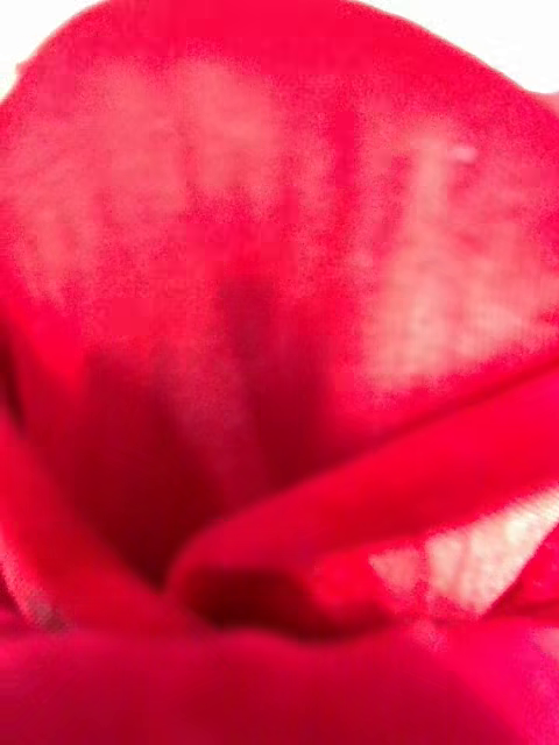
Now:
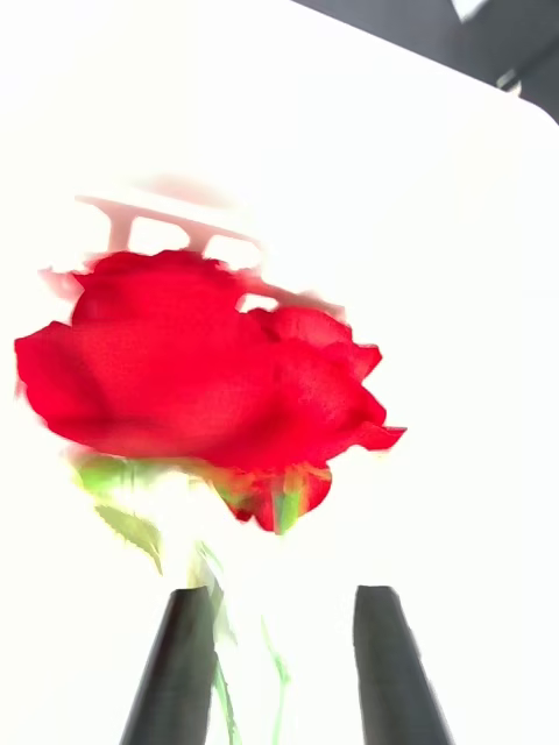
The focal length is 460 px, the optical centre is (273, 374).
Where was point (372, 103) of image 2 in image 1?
out of view
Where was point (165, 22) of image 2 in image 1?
out of view
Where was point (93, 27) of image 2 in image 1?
out of view
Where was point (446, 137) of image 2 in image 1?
out of view
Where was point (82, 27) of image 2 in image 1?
out of view
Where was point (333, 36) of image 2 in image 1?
out of view
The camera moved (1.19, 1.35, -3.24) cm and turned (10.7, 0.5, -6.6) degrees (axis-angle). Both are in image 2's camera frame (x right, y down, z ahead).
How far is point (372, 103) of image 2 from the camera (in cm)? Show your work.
Same point in image 1: out of view, so can't triangulate
Depth ≈ 28.9 cm
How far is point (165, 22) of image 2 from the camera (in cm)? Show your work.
Same point in image 1: out of view, so can't triangulate
Depth ≈ 24.0 cm
